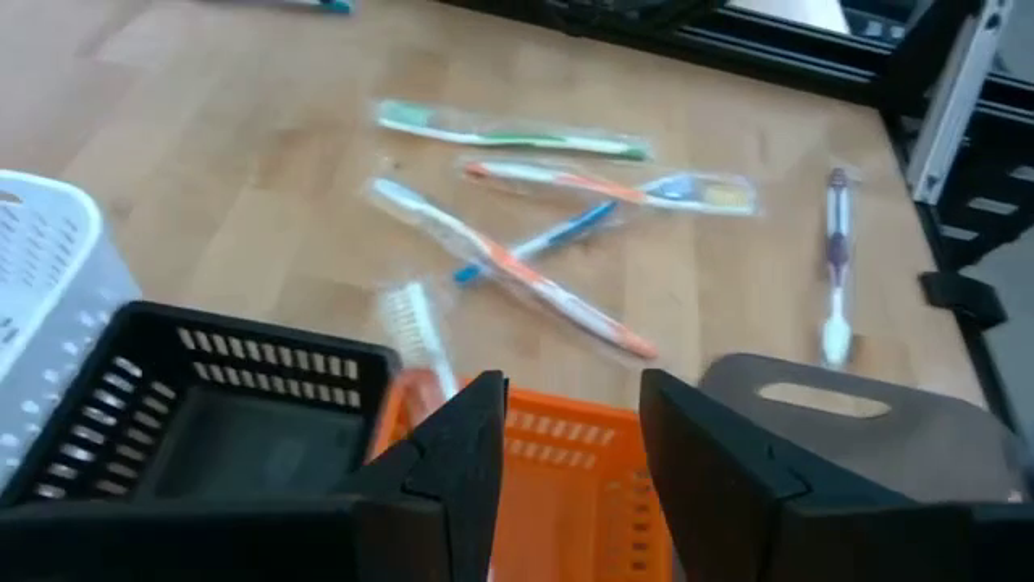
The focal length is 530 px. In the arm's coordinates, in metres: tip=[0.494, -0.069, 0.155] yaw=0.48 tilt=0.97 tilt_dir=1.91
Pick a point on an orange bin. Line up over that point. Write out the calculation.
Orange bin: at (579, 526)
Where the gripper would land: (479, 529)
Offset right in the picture ≈ 0.045 m
Offset up in the picture ≈ 0.002 m
Picture right, in the arm's axes = (cos(yaw), sin(yaw)) = (cos(0.48), sin(0.48)) = (0.887, 0.462)
Picture up, in the arm's axes = (-sin(yaw), cos(yaw)) = (-0.462, 0.887)
Move = offset right · picture right + offset up · picture up = 0.045 · (0.887, 0.462) + 0.002 · (-0.462, 0.887) = (0.039, 0.023) m
Target = tip + move = (0.494, -0.069) + (0.039, 0.023) = (0.533, -0.046) m
Distance to move = √(0.039² + 0.023²) = 0.045 m
Already lined up (within 0.02 m)? 0.045 ≥ 0.02, so no
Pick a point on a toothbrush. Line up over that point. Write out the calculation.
Toothbrush: at (404, 202)
Where the gripper would land: (479, 529)
Offset right in the picture ≈ -0.055 m
Offset up in the picture ≈ 0.181 m
Picture right, in the arm's axes = (cos(yaw), sin(yaw)) = (cos(0.48), sin(0.48)) = (0.887, 0.462)
Picture up, in the arm's axes = (-sin(yaw), cos(yaw)) = (-0.462, 0.887)
Move = offset right · picture right + offset up · picture up = -0.055 · (0.887, 0.462) + 0.181 · (-0.462, 0.887) = (-0.132, 0.135) m
Target = tip + move = (0.494, -0.069) + (-0.132, 0.135) = (0.362, 0.066) m
Distance to move = √((-0.132)² + 0.135²) = 0.189 m
Already lined up (within 0.02 m)? 0.189 ≥ 0.02, so no
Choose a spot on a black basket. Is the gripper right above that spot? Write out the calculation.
Black basket: at (220, 406)
Where the gripper would land: (479, 529)
Offset right in the picture ≈ -0.121 m
Offset up in the picture ≈ 0.047 m
Picture right, in the arm's axes = (cos(yaw), sin(yaw)) = (cos(0.48), sin(0.48)) = (0.887, 0.462)
Picture up, in the arm's axes = (-sin(yaw), cos(yaw)) = (-0.462, 0.887)
Move = offset right · picture right + offset up · picture up = -0.121 · (0.887, 0.462) + 0.047 · (-0.462, 0.887) = (-0.129, -0.014) m
Target = tip + move = (0.494, -0.069) + (-0.129, -0.014) = (0.365, -0.083) m
Distance to move = √((-0.129)² + (-0.014)²) = 0.130 m
Lined up (within 0.02 m)? 0.130 ≥ 0.02, so no
